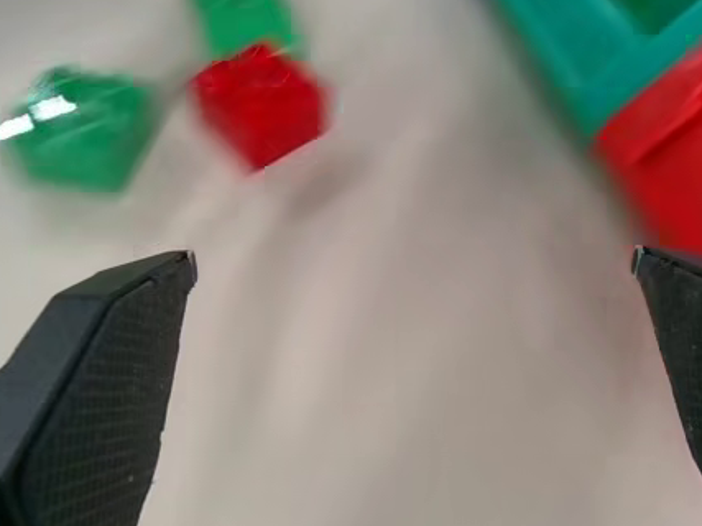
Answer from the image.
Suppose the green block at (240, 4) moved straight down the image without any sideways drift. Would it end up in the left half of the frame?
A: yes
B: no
A
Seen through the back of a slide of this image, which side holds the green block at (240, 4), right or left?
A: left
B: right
B
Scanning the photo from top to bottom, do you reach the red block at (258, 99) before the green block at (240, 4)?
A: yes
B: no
B
